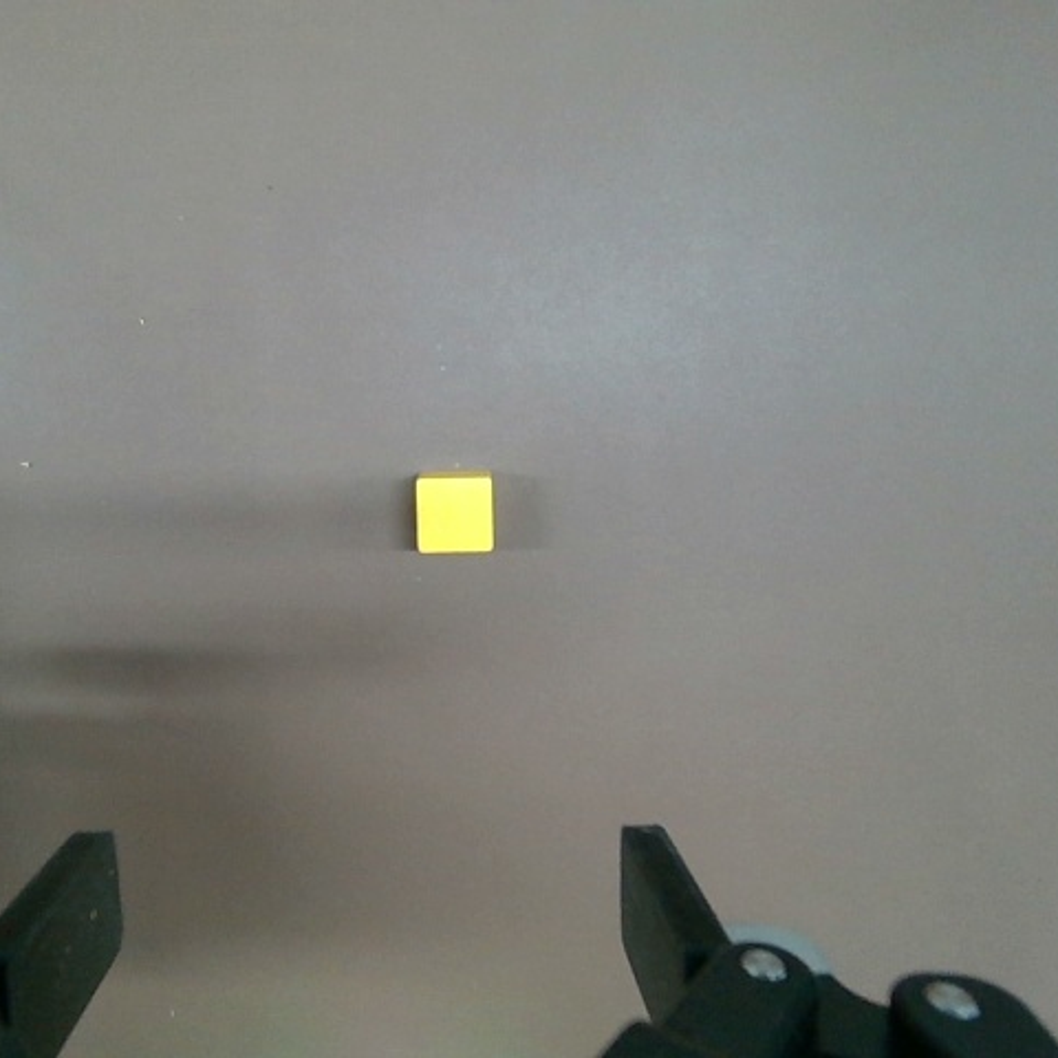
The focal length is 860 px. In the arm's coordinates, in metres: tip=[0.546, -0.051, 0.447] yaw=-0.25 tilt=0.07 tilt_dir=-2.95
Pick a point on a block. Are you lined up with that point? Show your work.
Block: pixel (455, 514)
Going straight down, the gripper lands at: (443, 532)
Error right in the image: about 0.007 m
Error up in the image: about 0.012 m
Image right, in the arm's axes = (cos(yaw), sin(yaw)) = (cos(-0.25), sin(-0.25)) = (0.969, -0.247)
Image up, in the arm's axes = (-sin(yaw), cos(yaw)) = (0.247, 0.969)
Move = error right * image right + error up * image up = 0.007 * (0.969, -0.247) + 0.012 * (0.247, 0.969) = (0.010, 0.010) m
Target = tip + move = (0.546, -0.051) + (0.010, 0.010) = (0.556, -0.041) m
Distance to move = sqrt(0.010^2 + 0.010^2) = 0.014 m
Lined up (within 0.02 m)? 0.014 < 0.02, so yes
